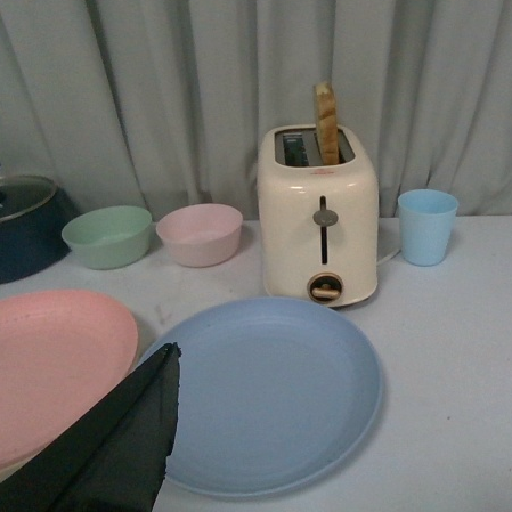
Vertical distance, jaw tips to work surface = 27cm
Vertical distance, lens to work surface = 34cm
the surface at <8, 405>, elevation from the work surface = 0cm
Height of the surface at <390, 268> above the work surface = 0cm
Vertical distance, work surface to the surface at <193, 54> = 27cm
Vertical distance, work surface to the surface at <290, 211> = 14cm
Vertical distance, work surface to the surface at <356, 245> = 9cm
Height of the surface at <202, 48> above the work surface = 28cm
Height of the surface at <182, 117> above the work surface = 19cm
